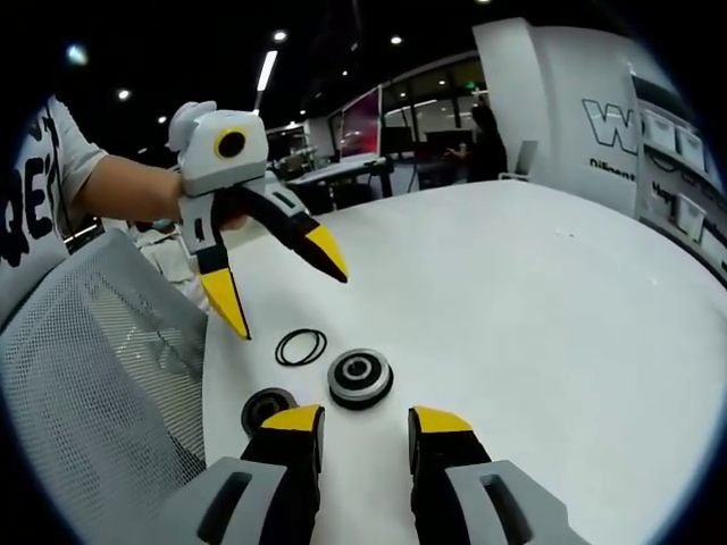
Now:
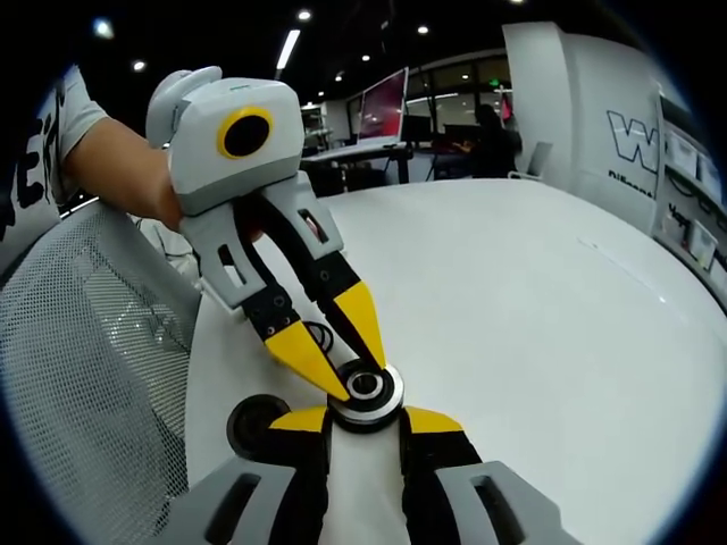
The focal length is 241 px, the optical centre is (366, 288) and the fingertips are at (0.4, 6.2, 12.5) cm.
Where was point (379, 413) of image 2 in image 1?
[370, 390]
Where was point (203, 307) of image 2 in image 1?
[211, 323]
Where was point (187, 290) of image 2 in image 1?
[194, 311]
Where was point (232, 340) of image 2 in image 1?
[240, 350]
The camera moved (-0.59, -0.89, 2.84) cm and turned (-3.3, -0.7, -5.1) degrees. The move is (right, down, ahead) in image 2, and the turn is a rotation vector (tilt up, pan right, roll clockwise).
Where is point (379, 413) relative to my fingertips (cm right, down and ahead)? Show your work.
Match in image 1: (370, 390)
Lens distortion: too large to triangulate
Depth by eye ≈ 11.0 cm
Right of the camera ≈ 0.7 cm
Down from the camera ≈ 6.3 cm
Offset = (right, down, depth) − fingertips = (0.7, 6.3, 11.0) − (0.4, 6.2, 12.5) = (0.3, 0.1, -1.5) cm
Would closing now pinch that exact spot? yes
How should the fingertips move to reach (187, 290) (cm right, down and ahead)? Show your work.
Match in image 1: (194, 311)
Lens distortion: too large to triangulate
Depth by eye ≈ 24.6 cm
Right of the camera ≈ -22.7 cm
Down from the camera ≈ 0.2 cm
Offset = (right, down, depth) − fingertips = (-22.7, 0.2, 24.6) − (0.4, 6.2, 12.5) = (-23.1, -6.0, 12.1) cm
Would closing now pinch that exact spot? no
